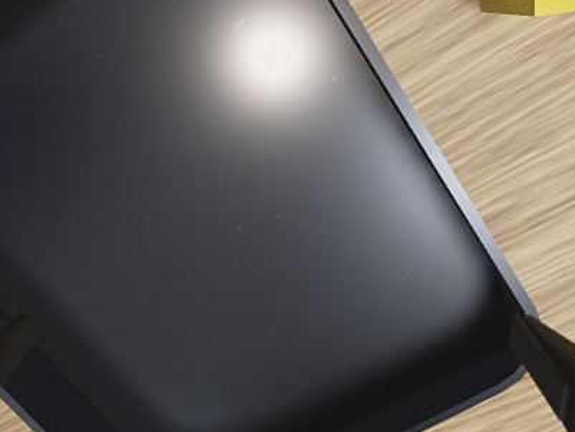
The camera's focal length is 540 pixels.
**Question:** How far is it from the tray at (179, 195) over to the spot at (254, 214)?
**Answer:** 3.9cm.

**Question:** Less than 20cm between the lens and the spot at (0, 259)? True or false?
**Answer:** False.

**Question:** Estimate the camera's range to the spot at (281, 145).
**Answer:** 26.3cm.

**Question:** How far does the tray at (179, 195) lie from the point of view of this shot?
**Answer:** 27.4cm.

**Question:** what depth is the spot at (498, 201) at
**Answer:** 27.5cm.

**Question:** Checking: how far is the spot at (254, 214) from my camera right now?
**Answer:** 27.7cm.

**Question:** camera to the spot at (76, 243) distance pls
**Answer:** 28.5cm.

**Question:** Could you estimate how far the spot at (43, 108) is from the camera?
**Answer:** 25.8cm.

